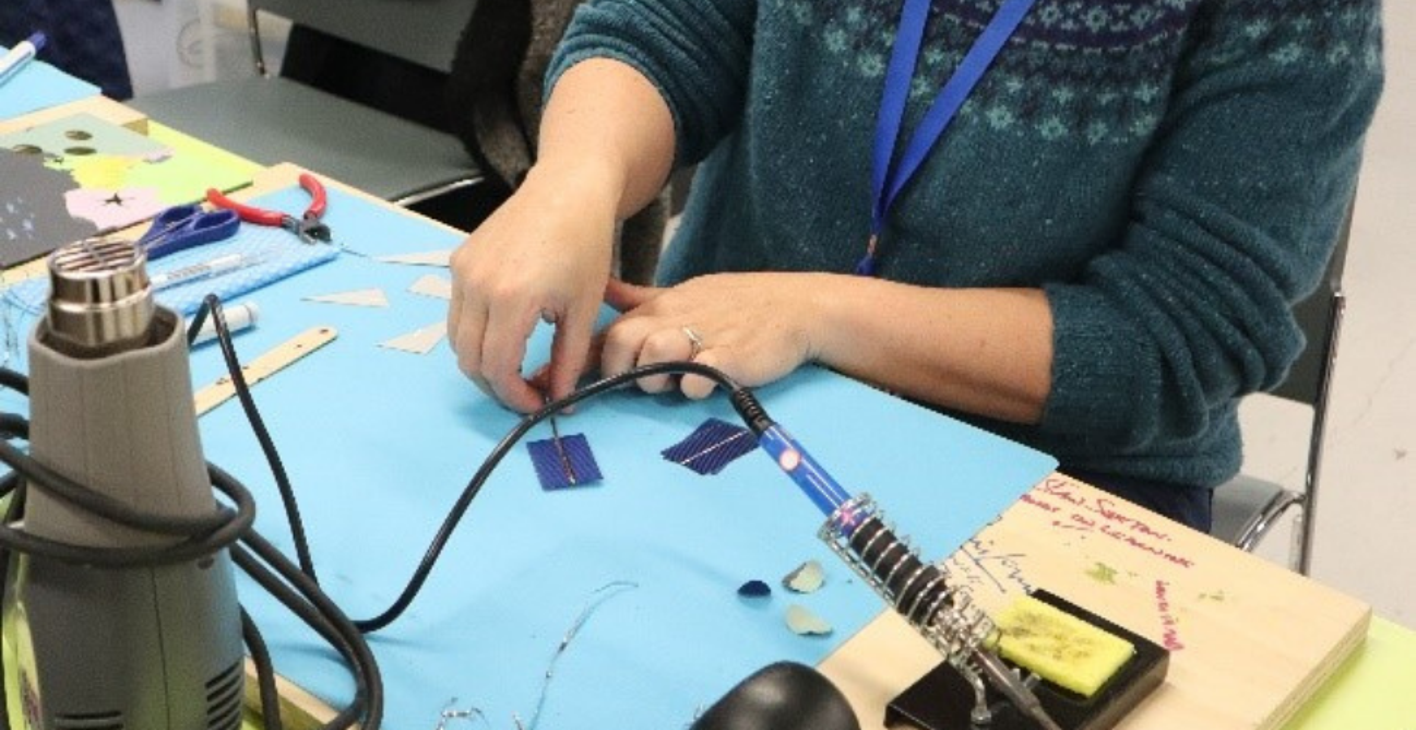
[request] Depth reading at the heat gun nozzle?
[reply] 107.1 cm
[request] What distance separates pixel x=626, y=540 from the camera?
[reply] 141.5 cm
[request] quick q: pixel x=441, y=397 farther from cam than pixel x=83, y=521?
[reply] Yes
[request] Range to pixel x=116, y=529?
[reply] 111.1 cm
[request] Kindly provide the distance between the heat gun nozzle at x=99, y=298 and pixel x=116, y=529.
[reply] 11.3 cm
